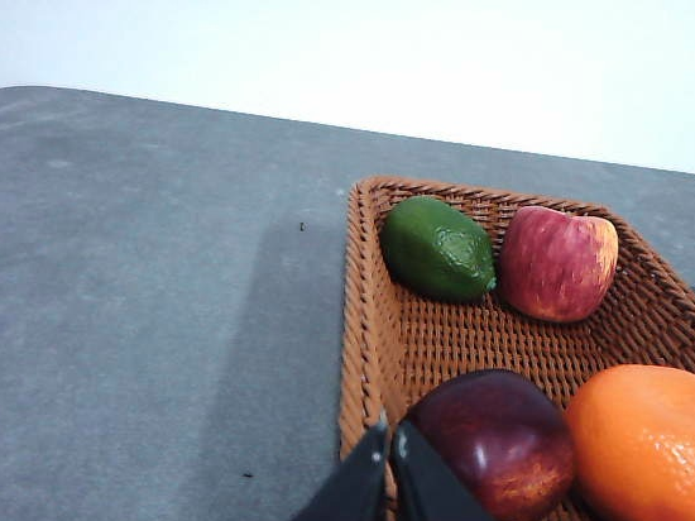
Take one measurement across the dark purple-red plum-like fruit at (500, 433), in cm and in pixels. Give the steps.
Physical span ≈ 5.7 cm
Edge pixels: (454, 379), (558, 501)
Apparent span = sqrt((558 - 454)^2 + (501 - 379)^2) = 160 px
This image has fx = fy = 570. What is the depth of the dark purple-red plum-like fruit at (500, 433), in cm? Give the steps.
Depth = focal length * physical span / apparent span = 570 * 5.7 / 160 = 20.3 cm
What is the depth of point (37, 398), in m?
0.27
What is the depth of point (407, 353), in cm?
32.5
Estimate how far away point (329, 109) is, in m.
0.70
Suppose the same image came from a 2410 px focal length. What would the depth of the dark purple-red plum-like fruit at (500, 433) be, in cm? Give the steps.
Depth = focal length * physical span / apparent span = 2410 * 5.7 / 160 = 85.9 cm
